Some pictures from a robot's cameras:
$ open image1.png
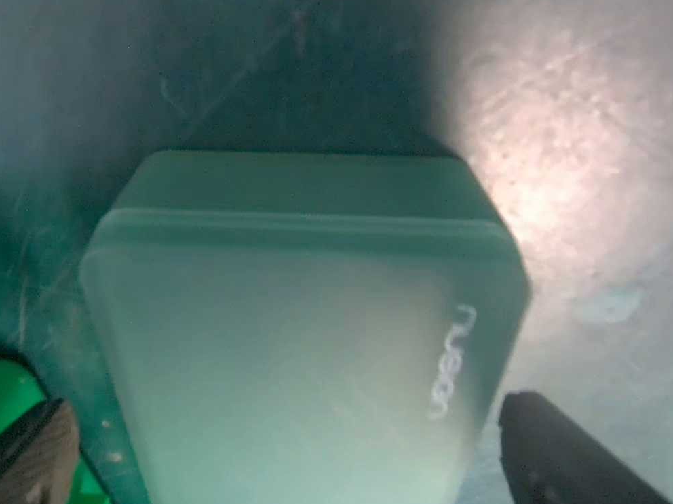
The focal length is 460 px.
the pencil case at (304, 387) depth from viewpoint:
8.5 centimeters.
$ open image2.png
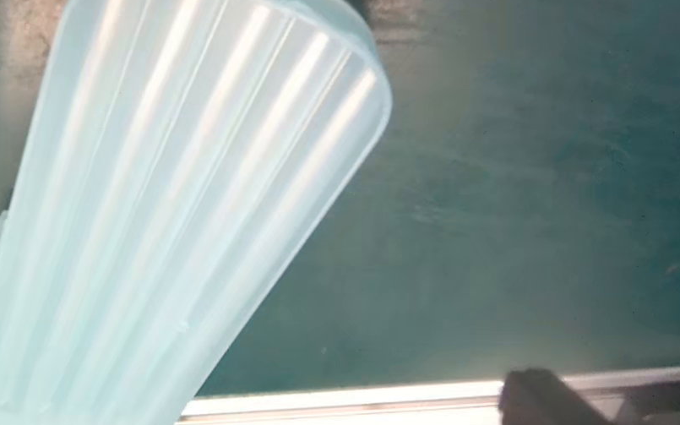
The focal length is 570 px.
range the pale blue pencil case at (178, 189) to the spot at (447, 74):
7.3 centimeters.
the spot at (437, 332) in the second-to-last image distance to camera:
7.7 centimeters.
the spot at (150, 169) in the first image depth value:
7.7 centimeters.
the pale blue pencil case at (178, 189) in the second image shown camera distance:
13.5 centimeters.
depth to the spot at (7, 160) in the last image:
14.3 centimeters.
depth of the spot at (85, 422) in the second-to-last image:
14.0 centimeters.
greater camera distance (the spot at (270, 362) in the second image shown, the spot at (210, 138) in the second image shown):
The spot at (270, 362) in the second image shown.
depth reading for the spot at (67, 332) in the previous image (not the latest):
11.6 centimeters.
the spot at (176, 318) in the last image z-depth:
17.0 centimeters.
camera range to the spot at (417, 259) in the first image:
6.9 centimeters.
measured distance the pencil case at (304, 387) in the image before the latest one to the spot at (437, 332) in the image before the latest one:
2.5 centimeters.
